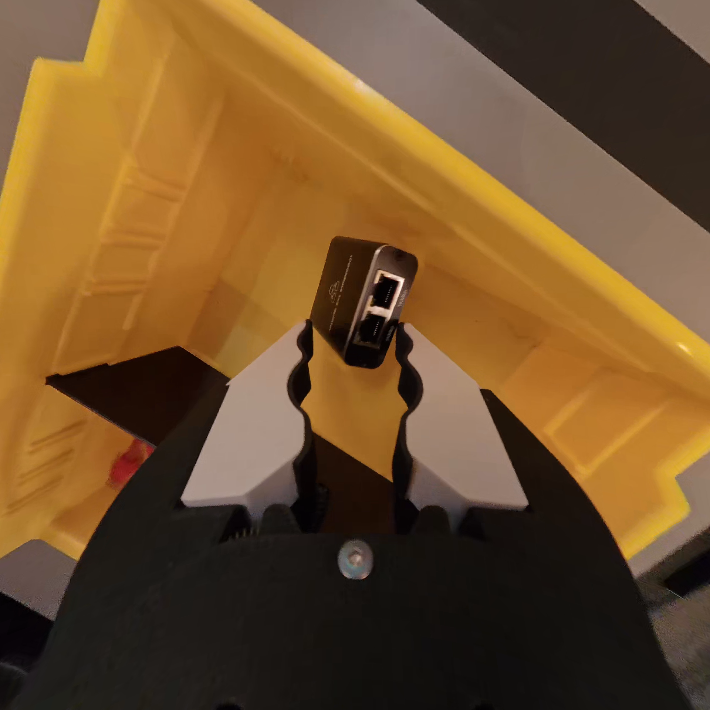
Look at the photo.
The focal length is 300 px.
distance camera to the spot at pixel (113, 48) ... 80 mm
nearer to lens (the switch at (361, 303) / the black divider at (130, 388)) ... The switch
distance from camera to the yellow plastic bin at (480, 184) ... 70 mm
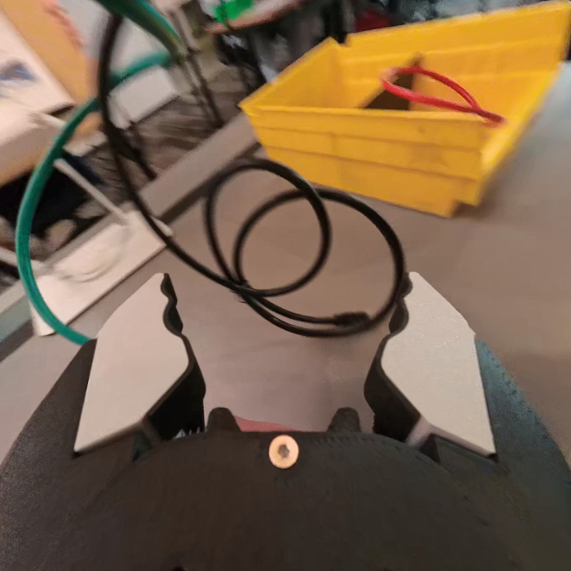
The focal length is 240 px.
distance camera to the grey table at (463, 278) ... 215 mm
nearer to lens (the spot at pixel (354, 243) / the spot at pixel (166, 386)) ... The spot at pixel (166, 386)
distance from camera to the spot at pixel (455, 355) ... 74 mm
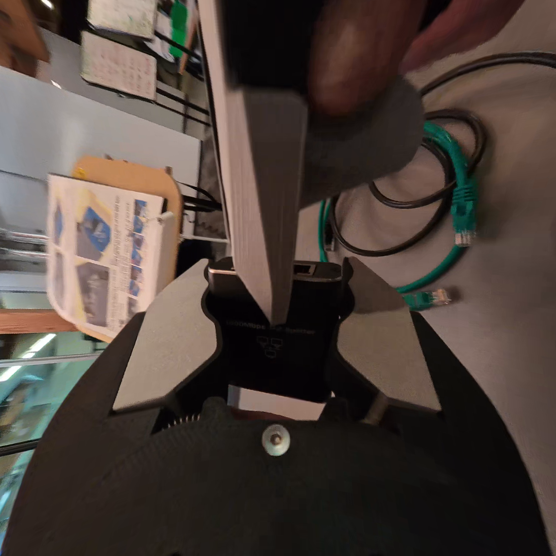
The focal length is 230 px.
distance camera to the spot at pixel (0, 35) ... 4110 mm
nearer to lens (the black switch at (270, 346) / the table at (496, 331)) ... The black switch
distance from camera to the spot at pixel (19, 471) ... 3786 mm
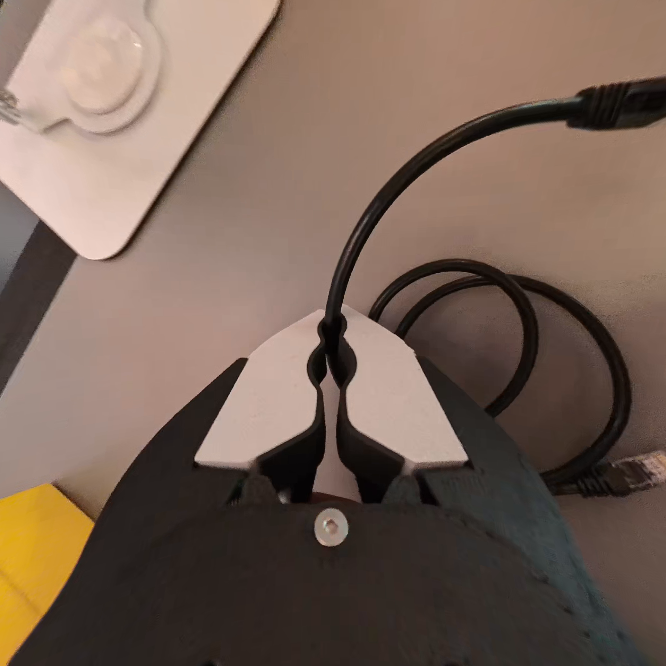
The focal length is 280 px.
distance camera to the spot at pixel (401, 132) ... 160 mm
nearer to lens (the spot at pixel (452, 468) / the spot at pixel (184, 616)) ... The spot at pixel (184, 616)
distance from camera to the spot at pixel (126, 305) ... 198 mm
